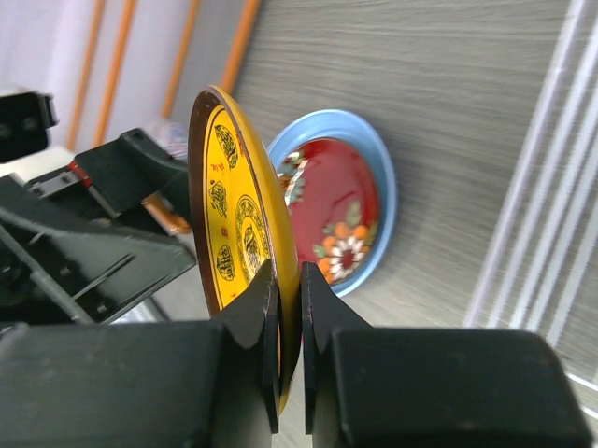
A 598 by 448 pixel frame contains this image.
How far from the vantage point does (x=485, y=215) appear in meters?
0.292

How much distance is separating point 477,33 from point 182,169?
0.267 meters

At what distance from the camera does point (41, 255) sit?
0.199 meters

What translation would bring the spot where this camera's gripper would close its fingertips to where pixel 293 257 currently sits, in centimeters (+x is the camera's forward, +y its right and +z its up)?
(-3.7, 0.1, 0.8)

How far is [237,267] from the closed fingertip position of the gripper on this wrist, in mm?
72

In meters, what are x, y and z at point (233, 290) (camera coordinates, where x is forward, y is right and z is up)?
(0.223, -0.041, -0.041)

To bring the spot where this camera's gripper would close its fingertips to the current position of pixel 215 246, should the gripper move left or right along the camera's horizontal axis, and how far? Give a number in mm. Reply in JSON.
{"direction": "left", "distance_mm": 53}

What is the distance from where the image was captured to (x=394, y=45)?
35.8 cm

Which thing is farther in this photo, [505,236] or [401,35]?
[401,35]

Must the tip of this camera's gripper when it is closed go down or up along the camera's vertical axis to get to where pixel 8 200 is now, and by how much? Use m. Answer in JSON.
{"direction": "up", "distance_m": 0.030}

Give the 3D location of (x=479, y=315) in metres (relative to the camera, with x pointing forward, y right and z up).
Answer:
(0.290, 0.143, -0.074)

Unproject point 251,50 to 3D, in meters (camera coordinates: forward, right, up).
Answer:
(0.518, -0.069, 0.246)

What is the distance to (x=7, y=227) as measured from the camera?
0.629 feet

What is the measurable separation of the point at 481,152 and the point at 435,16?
5.41 inches

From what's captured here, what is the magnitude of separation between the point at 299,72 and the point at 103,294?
34.6 centimetres

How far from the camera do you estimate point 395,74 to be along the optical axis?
0.356 metres

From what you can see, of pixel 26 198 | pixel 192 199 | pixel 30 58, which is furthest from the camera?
pixel 30 58

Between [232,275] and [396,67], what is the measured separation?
264mm

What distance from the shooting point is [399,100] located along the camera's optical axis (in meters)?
0.352

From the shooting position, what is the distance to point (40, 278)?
7.83 inches

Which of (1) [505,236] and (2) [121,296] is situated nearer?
(2) [121,296]

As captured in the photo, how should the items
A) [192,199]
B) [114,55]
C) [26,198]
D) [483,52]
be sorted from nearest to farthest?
[26,198]
[192,199]
[483,52]
[114,55]

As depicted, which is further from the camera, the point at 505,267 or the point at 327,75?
the point at 327,75

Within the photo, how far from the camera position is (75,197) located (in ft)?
0.814

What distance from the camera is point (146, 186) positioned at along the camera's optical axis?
0.276 m

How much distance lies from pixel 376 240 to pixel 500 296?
4.29 inches

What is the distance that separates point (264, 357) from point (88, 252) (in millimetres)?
165
